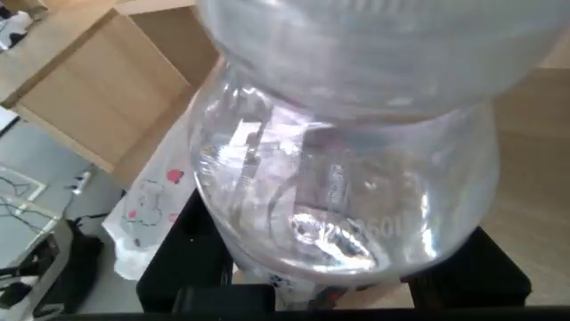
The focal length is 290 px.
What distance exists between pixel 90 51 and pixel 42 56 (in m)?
0.123

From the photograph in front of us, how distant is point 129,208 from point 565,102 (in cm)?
59.9

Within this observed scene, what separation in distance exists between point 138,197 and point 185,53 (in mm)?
537

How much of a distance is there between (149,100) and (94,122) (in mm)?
147

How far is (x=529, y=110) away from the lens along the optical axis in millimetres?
376

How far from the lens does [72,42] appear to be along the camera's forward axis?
650 millimetres

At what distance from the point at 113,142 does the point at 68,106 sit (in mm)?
135

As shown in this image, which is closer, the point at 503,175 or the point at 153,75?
the point at 503,175

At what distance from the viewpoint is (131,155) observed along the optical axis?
78.7cm

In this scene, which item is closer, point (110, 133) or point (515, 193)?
point (515, 193)

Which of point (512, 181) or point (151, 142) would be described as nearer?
point (512, 181)

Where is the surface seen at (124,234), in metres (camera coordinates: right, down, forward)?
(-0.221, 0.104, 0.400)

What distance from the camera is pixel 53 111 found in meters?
0.665

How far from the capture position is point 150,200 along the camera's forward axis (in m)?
0.445

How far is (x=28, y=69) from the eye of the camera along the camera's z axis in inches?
26.60

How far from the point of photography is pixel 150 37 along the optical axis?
0.752 metres

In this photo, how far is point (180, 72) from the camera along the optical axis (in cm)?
82.9

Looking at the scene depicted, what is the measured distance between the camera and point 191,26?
2.669ft

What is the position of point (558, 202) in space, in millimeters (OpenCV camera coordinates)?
(289, 45, 299)

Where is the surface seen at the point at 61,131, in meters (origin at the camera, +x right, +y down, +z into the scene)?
(-0.532, -0.067, 0.690)
